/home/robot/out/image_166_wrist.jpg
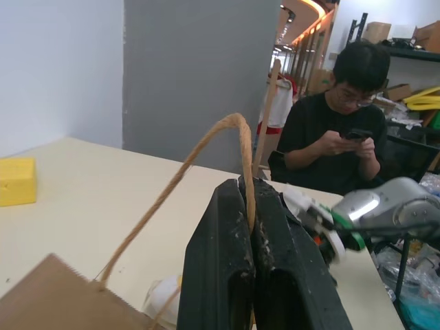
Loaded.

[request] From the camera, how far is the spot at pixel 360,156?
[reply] about 91.0 cm
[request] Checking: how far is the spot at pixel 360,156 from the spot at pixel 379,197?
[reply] about 63.9 cm
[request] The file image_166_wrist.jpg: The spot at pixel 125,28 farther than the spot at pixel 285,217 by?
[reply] about 81.5 cm
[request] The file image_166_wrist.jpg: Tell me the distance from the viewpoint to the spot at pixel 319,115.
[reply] about 99.7 cm
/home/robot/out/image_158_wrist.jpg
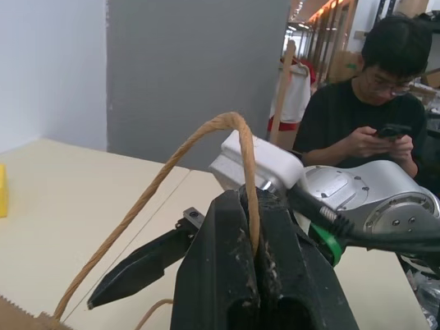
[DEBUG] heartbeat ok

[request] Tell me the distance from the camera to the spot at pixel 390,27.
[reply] about 84.7 cm
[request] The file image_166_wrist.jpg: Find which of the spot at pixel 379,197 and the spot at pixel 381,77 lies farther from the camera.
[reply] the spot at pixel 381,77
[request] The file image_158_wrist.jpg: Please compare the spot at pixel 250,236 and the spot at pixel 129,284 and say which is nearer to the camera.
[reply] the spot at pixel 250,236
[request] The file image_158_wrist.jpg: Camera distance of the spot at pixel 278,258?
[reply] about 6.2 cm
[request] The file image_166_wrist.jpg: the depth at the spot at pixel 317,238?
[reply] about 31.0 cm
